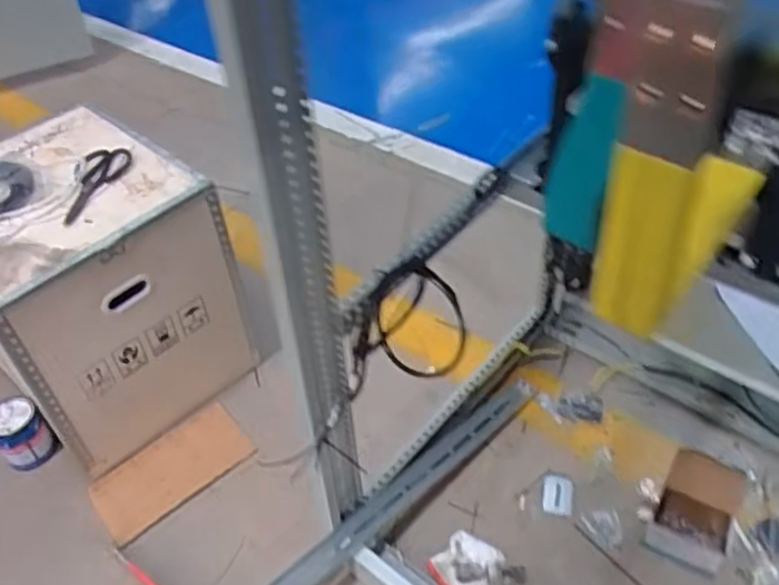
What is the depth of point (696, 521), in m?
1.302
